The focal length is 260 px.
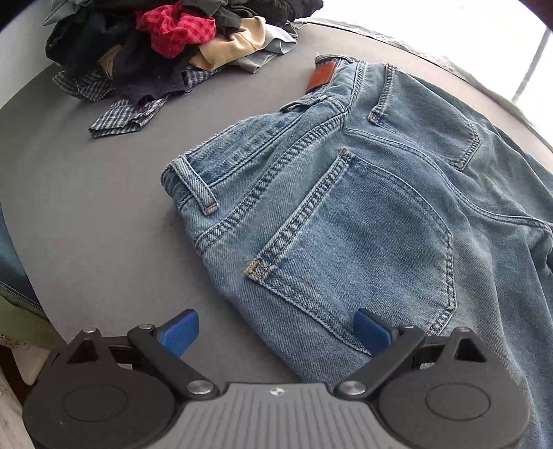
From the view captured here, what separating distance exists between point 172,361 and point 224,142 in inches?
6.50

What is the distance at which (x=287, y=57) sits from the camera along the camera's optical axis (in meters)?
0.34

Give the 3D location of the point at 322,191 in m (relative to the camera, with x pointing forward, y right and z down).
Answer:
(0.175, 0.033, -0.041)

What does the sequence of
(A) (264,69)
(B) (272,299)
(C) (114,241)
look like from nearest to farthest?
1. (B) (272,299)
2. (C) (114,241)
3. (A) (264,69)

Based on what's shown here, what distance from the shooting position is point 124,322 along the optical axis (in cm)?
17.2

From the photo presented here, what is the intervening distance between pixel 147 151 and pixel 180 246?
13.2 centimetres

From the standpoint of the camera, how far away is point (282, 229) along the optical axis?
0.522ft

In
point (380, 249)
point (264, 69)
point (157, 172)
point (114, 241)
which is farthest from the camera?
point (264, 69)

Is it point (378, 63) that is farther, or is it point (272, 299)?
point (378, 63)

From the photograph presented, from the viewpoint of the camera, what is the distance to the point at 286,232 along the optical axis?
0.522ft

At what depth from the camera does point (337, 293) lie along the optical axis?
0.15 meters

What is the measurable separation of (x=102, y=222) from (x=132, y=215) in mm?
37

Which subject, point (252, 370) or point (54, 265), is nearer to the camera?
point (252, 370)

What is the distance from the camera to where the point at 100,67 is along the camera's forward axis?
0.927ft

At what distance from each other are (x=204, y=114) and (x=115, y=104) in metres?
0.16

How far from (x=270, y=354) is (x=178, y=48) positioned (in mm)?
363

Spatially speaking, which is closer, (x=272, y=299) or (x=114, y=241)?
(x=272, y=299)

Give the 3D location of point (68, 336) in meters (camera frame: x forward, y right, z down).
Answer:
(0.164, -0.182, 0.075)

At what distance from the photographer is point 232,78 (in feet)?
0.99

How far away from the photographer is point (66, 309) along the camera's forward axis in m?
0.17

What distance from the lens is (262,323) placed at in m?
0.15

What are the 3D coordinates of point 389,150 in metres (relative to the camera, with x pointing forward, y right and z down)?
(0.194, 0.097, -0.086)

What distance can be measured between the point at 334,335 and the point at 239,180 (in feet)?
0.41
